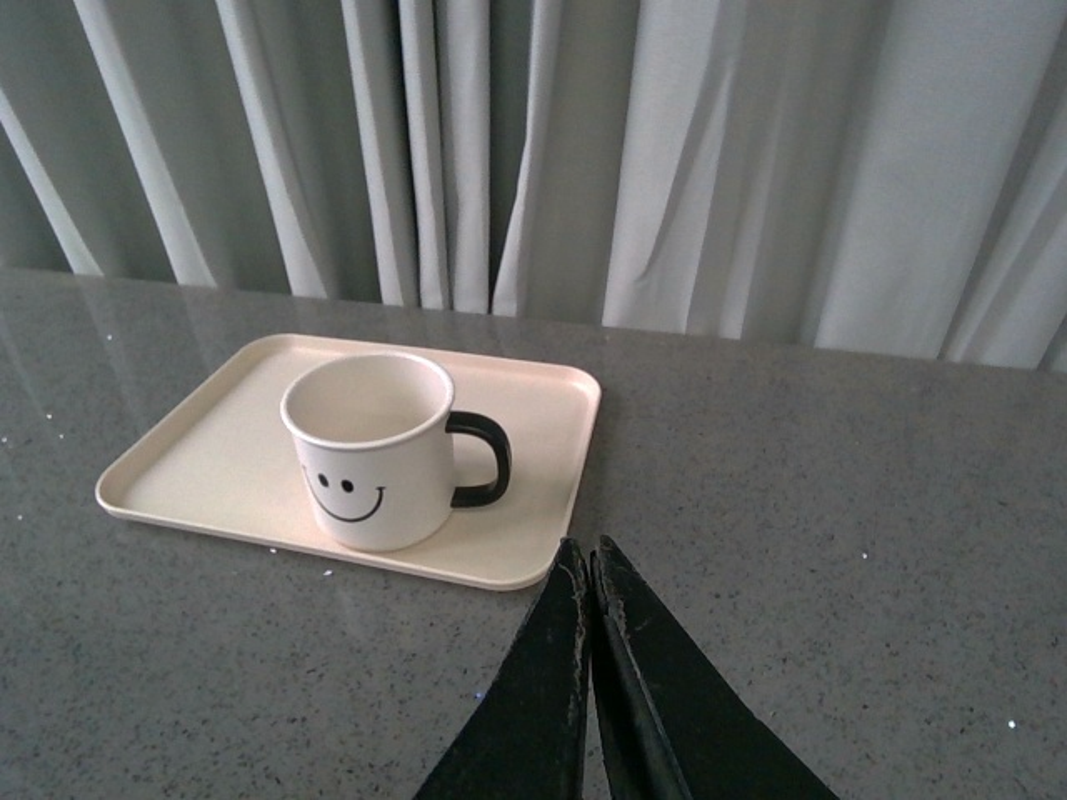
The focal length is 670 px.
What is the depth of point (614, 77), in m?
0.51
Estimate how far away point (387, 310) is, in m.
0.65
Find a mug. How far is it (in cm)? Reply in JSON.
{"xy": [372, 420], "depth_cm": 42.0}
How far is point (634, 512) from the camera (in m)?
0.42
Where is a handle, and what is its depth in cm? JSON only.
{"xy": [469, 424], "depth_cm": 37.2}
